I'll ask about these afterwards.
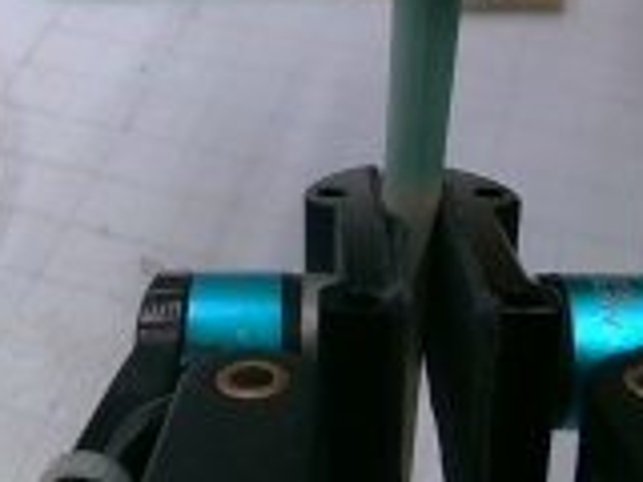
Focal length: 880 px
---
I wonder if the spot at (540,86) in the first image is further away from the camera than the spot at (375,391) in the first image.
Yes.
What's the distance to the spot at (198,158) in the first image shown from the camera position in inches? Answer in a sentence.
The image puts the spot at (198,158) in the first image shown at a depth of 10.9 inches.
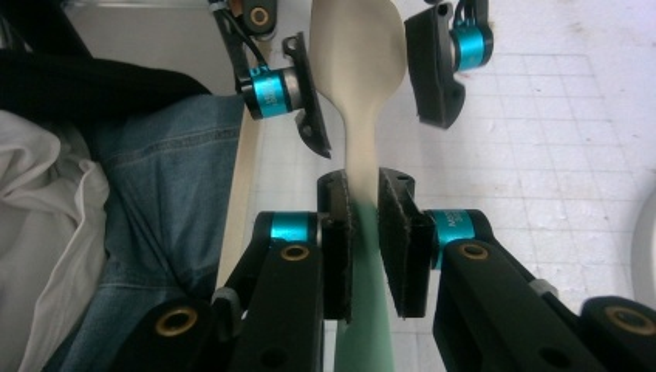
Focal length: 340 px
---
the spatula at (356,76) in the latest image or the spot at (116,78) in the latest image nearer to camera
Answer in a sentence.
Between the spot at (116,78) in the latest image and the spatula at (356,76) in the latest image, the nearer to the camera turns out to be the spatula at (356,76) in the latest image.
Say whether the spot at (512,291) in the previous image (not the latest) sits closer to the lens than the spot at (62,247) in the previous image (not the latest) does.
Yes.
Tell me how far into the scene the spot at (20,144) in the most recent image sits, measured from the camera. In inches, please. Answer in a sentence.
Relative to the camera, the spot at (20,144) in the most recent image sits at a depth of 8.6 inches.
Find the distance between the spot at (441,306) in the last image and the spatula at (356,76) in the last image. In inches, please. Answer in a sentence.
The 3D distance between the spot at (441,306) in the last image and the spatula at (356,76) in the last image comes to 3.2 inches.
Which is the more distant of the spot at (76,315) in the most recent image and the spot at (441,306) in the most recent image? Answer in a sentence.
Of the spot at (76,315) in the most recent image and the spot at (441,306) in the most recent image, the more distant from the viewpoint is the spot at (76,315) in the most recent image.
